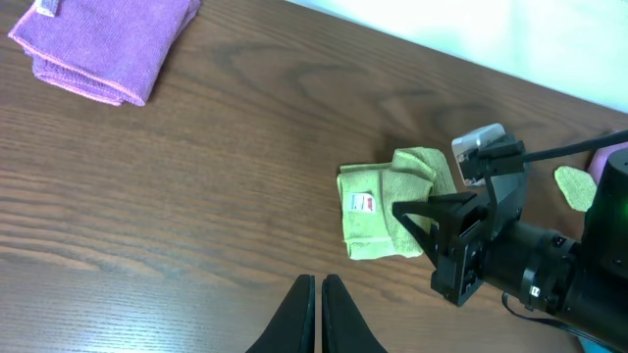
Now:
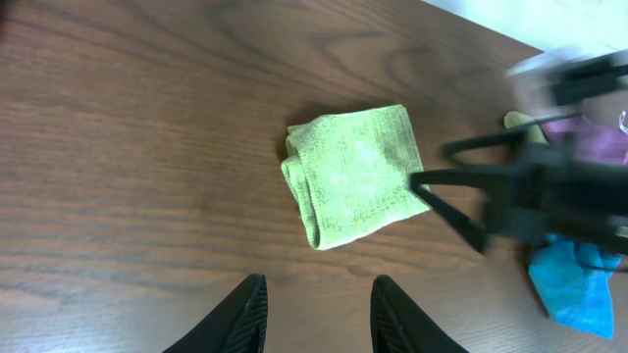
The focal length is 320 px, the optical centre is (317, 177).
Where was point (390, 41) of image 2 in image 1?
[438, 98]
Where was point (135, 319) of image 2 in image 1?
[210, 299]
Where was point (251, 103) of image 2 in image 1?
[313, 145]
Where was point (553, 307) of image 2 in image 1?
out of view
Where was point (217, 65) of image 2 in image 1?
[290, 115]
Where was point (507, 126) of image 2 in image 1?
[558, 179]
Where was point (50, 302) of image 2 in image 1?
[159, 275]
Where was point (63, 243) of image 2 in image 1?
[172, 235]
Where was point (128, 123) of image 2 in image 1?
[223, 154]
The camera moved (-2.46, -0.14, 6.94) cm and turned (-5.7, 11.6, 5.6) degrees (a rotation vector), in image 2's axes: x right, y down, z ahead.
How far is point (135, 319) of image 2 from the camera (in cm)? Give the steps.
Same point in image 1: (210, 299)
Lens distortion: small
Without the rotation = (210, 299) rotated by (5.7, -11.6, -5.6) degrees = (149, 286)
Shift in y = 286 - 319 = -33 px
Pixels from centre = 286 - 177 = 109 px
Depth = (focal length * move down - pixels from centre * move ahead) / shift = (320 * (-0.14) - 109 * 6.94) / (-33) = (-44.8 - 756.46) / (-33) = -801.26 / (-33) = 24.3 cm
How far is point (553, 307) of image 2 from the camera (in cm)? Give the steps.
Same point in image 1: out of view, so can't triangulate
Depth: about 46.3 cm
